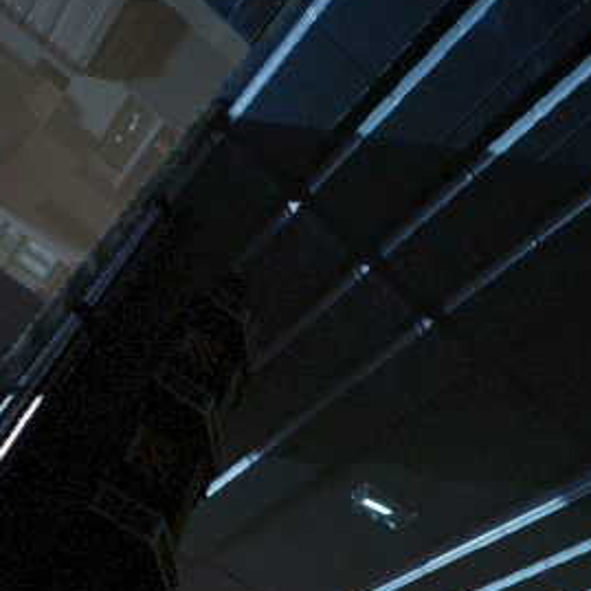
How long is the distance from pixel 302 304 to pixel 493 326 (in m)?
2.06

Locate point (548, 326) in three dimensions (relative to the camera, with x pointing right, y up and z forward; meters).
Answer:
(2.73, -0.36, 7.46)

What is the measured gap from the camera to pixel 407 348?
25.3 ft

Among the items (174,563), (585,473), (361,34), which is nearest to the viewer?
(174,563)

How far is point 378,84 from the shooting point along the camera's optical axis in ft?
20.9

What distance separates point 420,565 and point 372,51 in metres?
7.15

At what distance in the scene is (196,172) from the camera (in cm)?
708

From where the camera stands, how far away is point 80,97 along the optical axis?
22483mm

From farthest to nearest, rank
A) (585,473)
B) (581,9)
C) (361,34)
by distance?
(585,473)
(361,34)
(581,9)

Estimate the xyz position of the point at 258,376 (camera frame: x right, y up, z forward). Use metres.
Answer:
(-0.42, -1.01, 8.32)

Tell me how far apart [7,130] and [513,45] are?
2068 cm

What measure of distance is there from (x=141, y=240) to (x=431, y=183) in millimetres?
2710

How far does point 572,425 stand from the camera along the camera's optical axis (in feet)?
26.6

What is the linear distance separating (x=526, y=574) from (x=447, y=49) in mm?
7168

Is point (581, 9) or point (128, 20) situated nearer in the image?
point (581, 9)

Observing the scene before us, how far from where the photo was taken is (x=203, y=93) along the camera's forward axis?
19.4 metres

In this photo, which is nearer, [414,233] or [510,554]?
[414,233]

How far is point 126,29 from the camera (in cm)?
1841

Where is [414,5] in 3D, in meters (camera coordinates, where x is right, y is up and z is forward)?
(0.96, 2.22, 5.94)

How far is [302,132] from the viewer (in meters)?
6.66

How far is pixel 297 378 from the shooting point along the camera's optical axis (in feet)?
27.0

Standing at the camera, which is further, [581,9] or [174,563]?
[581,9]

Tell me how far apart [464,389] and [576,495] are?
214 centimetres
